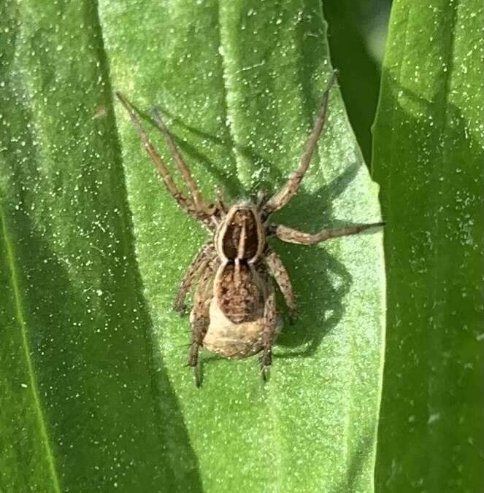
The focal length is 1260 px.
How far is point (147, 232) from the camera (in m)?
0.062
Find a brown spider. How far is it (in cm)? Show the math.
Location: (237, 257)
Opposite edges: (239, 357), (333, 73)
Apparent size = sqrt((333 - 239)**2 + (357 - 73)**2) = 299 px
Actual size ~ 1.5 cm
Depth = focal length * actual size / apparent size = 1260 * 1.5 / 299 = 6.3 cm
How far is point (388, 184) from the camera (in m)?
0.062
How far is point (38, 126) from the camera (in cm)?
5.9
